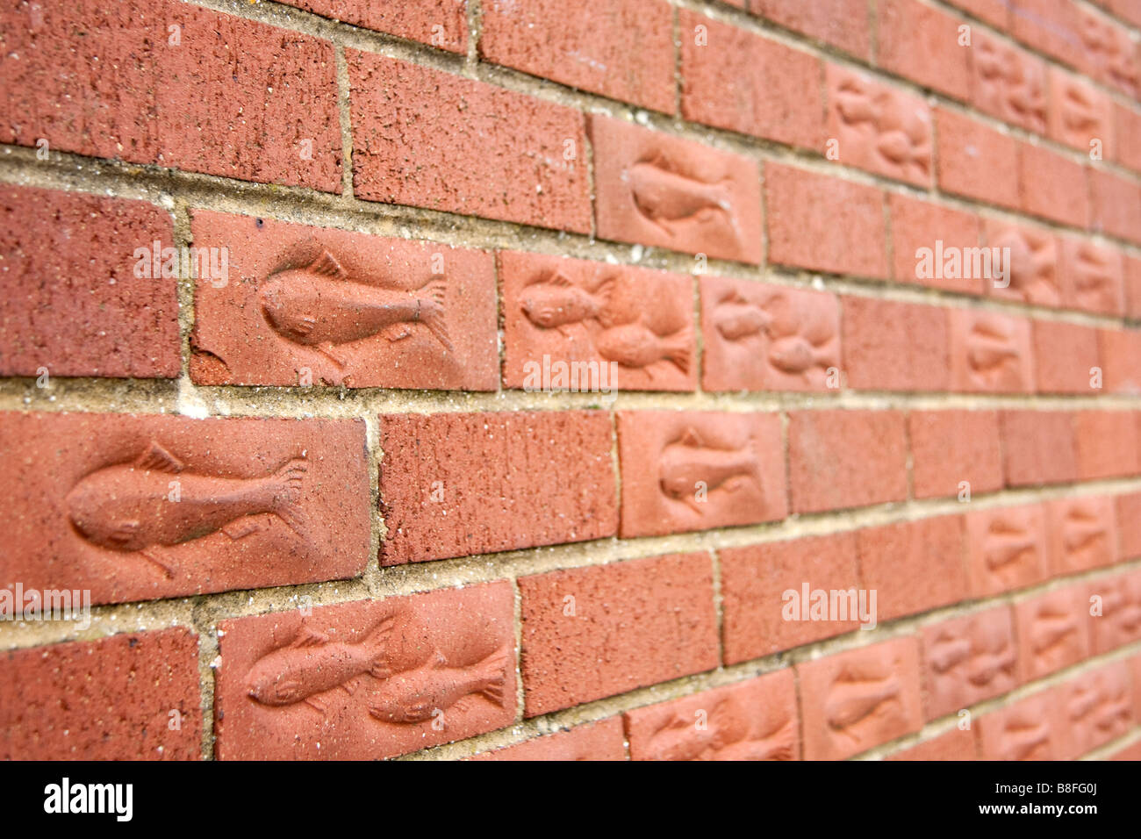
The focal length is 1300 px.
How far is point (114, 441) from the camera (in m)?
0.492
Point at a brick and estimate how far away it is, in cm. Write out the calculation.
Pixel: (337, 299)
Edges: (195, 295), (494, 325)
Size in the image = √((494 - 195)² + (325 - 295)²) = 301 px
Physical size ≈ 12.7 cm
Depth = focal length × physical size / size in the image = 1300 × 12.7 / 301 = 54.9 cm
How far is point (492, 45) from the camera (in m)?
0.606
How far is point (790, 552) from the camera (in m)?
0.731
